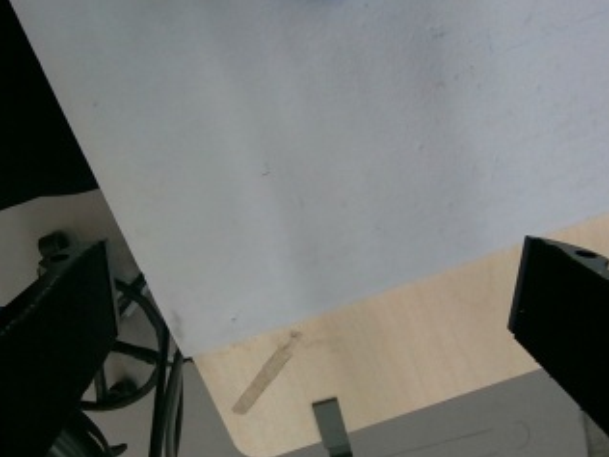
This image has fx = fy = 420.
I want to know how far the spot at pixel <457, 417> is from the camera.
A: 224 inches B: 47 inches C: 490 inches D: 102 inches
B
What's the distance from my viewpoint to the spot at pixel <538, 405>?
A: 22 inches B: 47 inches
B
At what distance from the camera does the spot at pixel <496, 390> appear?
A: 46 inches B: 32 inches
A
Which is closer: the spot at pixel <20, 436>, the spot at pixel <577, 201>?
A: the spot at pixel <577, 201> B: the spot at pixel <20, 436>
B
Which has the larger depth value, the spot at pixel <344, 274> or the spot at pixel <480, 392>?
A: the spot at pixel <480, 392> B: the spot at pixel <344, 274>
A
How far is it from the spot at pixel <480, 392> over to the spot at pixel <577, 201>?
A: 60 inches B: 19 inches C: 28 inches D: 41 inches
D
